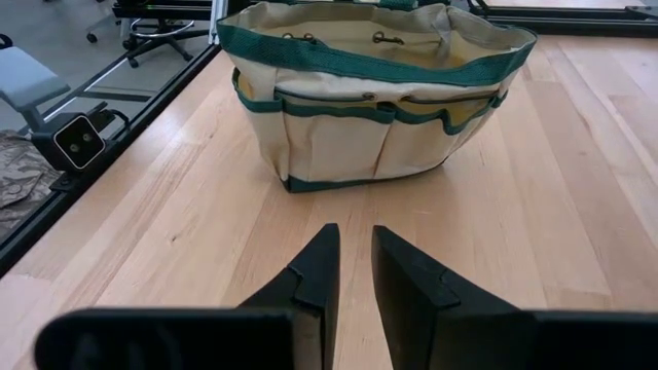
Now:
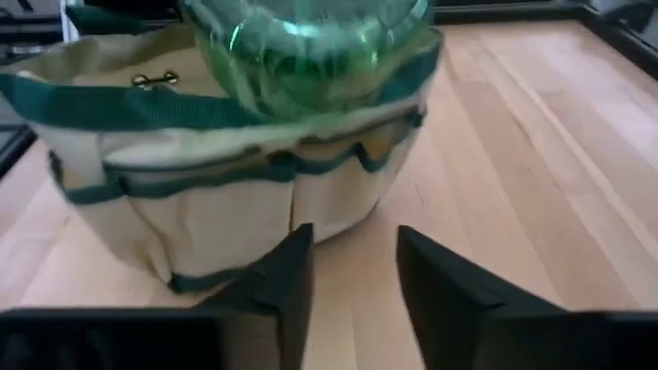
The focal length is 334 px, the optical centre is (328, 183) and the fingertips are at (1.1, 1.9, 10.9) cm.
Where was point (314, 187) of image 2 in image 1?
[403, 134]
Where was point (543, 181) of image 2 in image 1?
[595, 162]
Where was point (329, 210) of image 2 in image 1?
[409, 154]
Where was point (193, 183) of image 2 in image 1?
[325, 111]
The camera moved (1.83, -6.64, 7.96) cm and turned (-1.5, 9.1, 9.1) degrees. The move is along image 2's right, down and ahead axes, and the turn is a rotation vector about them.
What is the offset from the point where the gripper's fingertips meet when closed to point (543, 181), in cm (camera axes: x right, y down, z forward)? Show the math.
In image 1: (595, 162)
Lens distortion: small
With the camera's turn undone = (595, 162) rotated by (1.5, -9.1, -9.1) degrees = (512, 122)
Shift in y = 122 - 181 = -59 px
Pixels from centre = 122 - 183 = -61 px
Depth = (focal length * move down - pixels from centre * move ahead) / shift = (334 * (-6.64) - (-61) * 7.96) / (-59) = (-2217.76 - (-485.56)) / (-59) = -1732.2 / (-59) = 29.4 cm
Right of the camera = (x - centre x) * depth / focal length = (543 - 328) * 29.4 / 334 = 18.9 cm
Down from the camera = (y - centre y) * depth / focal length = (181 - 183) * 29.4 / 334 = -0.2 cm
Offset = (right, down, depth) - fingertips = (18.9, -0.2, 29.4) - (1.1, 1.9, 10.9) = (17.8, -2.1, 18.5) cm
Between the fingers? no
